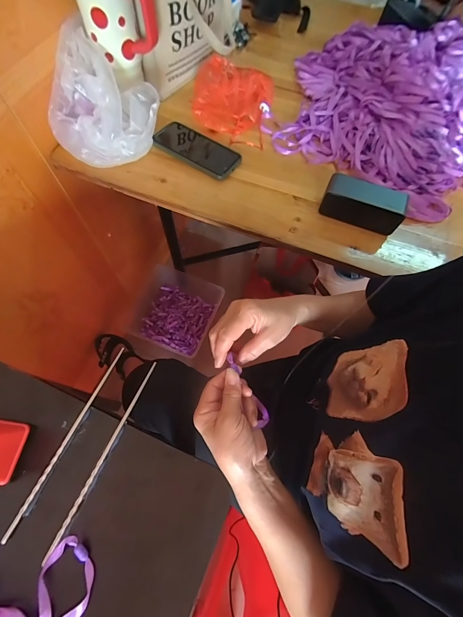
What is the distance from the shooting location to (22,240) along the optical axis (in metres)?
0.553

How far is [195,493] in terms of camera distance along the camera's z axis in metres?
0.326

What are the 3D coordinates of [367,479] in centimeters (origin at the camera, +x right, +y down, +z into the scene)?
(11.9, 15.1, 25.2)

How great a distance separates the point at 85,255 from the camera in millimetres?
768

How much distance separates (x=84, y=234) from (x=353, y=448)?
0.738m

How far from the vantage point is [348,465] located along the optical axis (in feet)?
0.877

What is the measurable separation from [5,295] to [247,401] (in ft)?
1.707

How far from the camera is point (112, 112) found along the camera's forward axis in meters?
0.470

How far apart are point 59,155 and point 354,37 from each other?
668 millimetres

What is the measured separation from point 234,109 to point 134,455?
0.662 m

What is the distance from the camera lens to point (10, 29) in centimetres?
43.5

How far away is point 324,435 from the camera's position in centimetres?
31.8

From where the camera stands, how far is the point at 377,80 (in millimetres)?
579

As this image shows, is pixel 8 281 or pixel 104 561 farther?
pixel 8 281

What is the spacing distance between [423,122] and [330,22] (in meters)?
0.544

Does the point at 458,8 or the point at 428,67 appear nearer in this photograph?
the point at 428,67

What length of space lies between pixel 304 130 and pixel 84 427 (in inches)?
24.85

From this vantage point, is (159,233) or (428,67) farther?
(159,233)

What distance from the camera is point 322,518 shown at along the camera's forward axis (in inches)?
11.27

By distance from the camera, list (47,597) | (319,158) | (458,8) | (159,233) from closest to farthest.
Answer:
(47,597) < (319,158) < (458,8) < (159,233)

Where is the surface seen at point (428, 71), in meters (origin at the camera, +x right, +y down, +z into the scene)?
(0.380, -0.456, 0.552)

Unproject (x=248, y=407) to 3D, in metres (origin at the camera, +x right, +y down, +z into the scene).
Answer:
(0.021, 0.120, 0.350)

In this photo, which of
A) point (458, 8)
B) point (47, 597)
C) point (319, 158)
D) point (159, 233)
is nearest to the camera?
point (47, 597)
